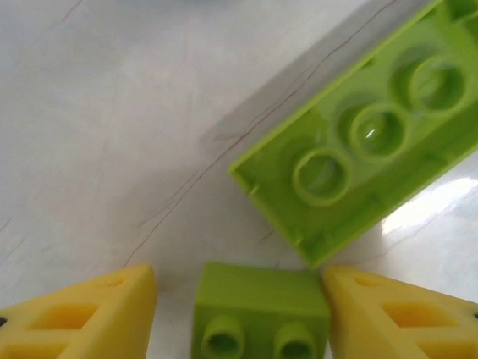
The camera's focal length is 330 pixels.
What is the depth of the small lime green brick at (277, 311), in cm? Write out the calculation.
Physical span ≈ 3.1 cm
Edges: (194, 311), (330, 311)
Apparent span = 330 - 194 = 136 px
Depth = focal length · physical span / apparent span = 330 · 3.1 / 136 = 7.5 cm
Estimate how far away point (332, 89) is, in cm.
7.1
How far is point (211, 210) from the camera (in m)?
0.091
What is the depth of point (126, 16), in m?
0.083
